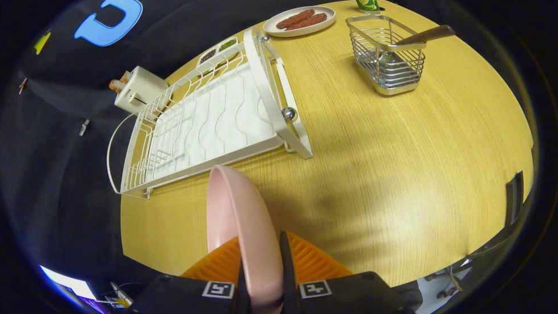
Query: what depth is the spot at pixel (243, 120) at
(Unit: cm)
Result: 30.3
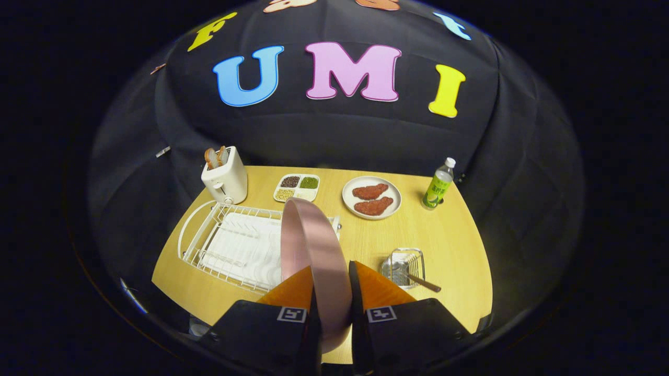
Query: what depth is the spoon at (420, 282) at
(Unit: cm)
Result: 25.9
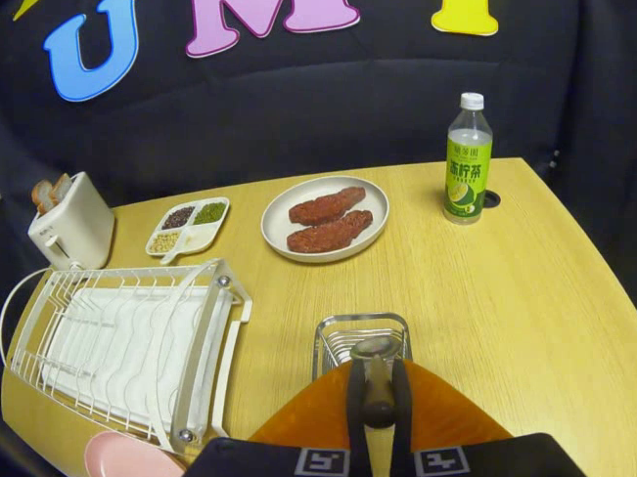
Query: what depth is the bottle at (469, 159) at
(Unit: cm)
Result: 36.3
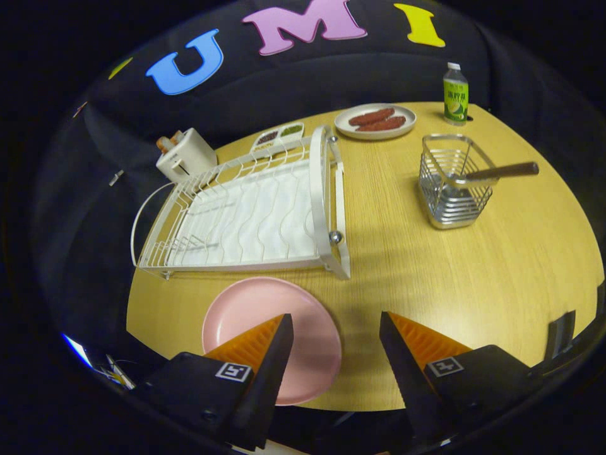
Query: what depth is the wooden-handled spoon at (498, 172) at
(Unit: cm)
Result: 12.4
